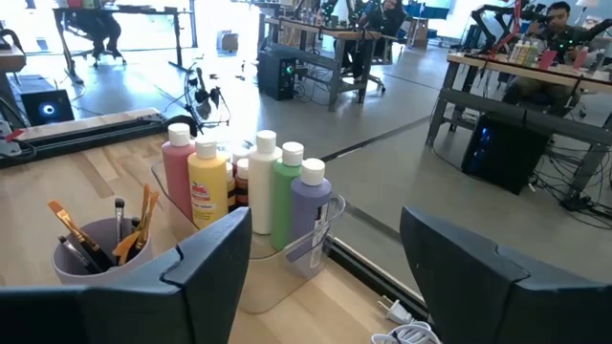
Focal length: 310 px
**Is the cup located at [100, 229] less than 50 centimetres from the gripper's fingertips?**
Yes.

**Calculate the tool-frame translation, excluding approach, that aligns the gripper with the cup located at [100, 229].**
Left 21.3 centimetres and down 10.7 centimetres.

